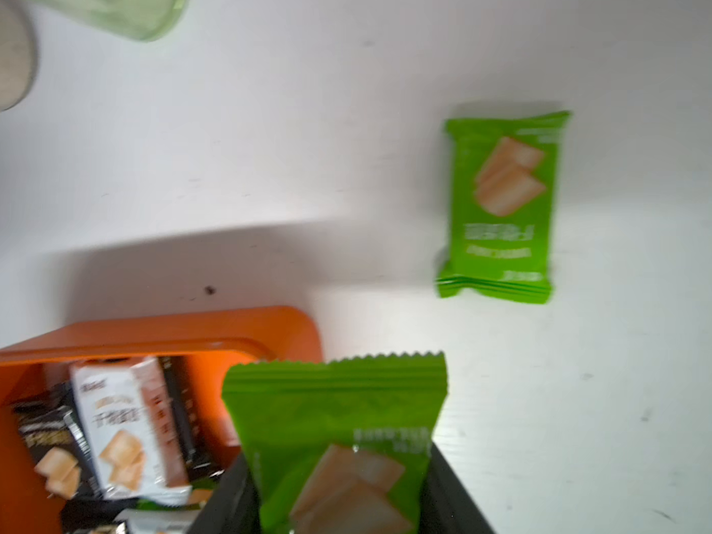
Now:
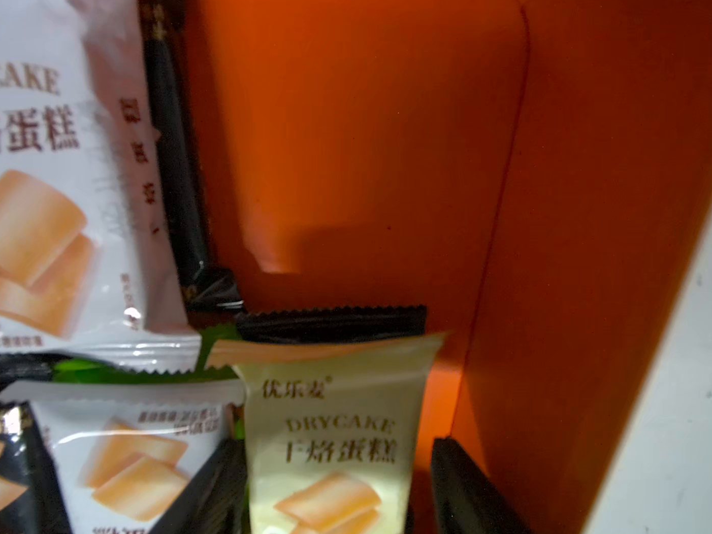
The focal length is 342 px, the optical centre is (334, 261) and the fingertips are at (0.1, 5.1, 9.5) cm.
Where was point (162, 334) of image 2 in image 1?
[173, 487]
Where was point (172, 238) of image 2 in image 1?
[179, 442]
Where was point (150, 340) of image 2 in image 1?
[169, 490]
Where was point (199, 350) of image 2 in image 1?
[190, 493]
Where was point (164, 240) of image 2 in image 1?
[174, 445]
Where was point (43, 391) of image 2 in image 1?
[133, 514]
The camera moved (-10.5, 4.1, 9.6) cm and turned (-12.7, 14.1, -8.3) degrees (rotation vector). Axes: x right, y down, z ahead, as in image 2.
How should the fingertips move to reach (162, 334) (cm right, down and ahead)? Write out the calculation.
Same point in image 1: (173, 487)
Lens distortion: small
With the camera's turn undone = (173, 487) rotated by (12.7, -14.1, 8.3) degrees = (52, 386)
Disparity in x = 52 - 162 = -110 px
Pixels from centre = 52 - 334 = -282 px
Depth = (focal length * move right - pixels from centre * move ahead) / disparity = (342 * (-10.5) - (-282) * 9.6) / (-110) = (-3591 - (-2707.2)) / (-110) = -883.8 / (-110) = 8.0 cm
Right of the camera = (x - centre x) * depth / focal length = (162 - 334) * 8.0 / 342 = -4.0 cm
Down from the camera = (y - centre y) * depth / focal length = (334 - 261) * 8.0 / 342 = 1.7 cm
From the fingertips = (right, down, depth) - fingertips = (-4.0, 1.7, 8.0) - (0.1, 5.1, 9.5) = (-4.1, -3.4, -1.5) cm
Between the fingers? no
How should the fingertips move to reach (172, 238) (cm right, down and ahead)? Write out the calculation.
Same point in image 1: (179, 442)
Lens distortion: small
With the camera's turn undone = (179, 442) rotated by (12.7, -14.1, 8.3) degrees = (60, 343)
Disparity in x = 60 - 172 = -112 px
Pixels from centre = 60 - 334 = -274 px
Depth = (focal length * move right - pixels from centre * move ahead) / disparity = (342 * (-10.5) - (-274) * 9.6) / (-112) = (-3591 - (-2630.4)) / (-112) = -960.6 / (-112) = 8.6 cm
Right of the camera = (x - centre x) * depth / focal length = (172 - 334) * 8.6 / 342 = -4.1 cm
Down from the camera = (y - centre y) * depth / focal length = (238 - 261) * 8.6 / 342 = -0.6 cm
From the fingertips = (right, down, depth) - fingertips = (-4.1, -0.6, 8.6) - (0.1, 5.1, 9.5) = (-4.2, -5.7, -0.9) cm
Between the fingers? no
